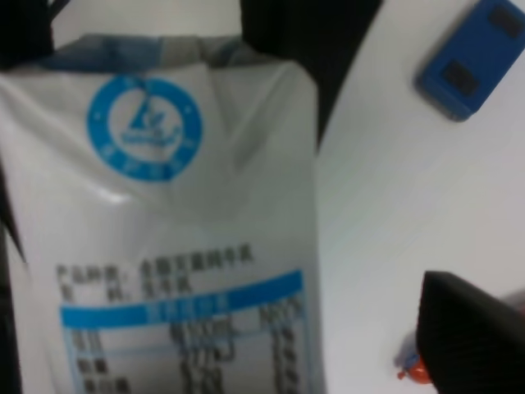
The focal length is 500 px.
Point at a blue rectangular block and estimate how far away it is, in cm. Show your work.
Location: (476, 53)
Edges: (449, 34), (501, 78)
Span in the image = √((501 - 449)² + (78 - 34)²) = 68 px
Actual span ≈ 4.9 cm
Depth = focal length × actual span / span in the image = 500 × 4.9 / 68 = 36.0 cm
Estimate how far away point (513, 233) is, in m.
0.39
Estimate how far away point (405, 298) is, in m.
0.37
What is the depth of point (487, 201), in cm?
39.5
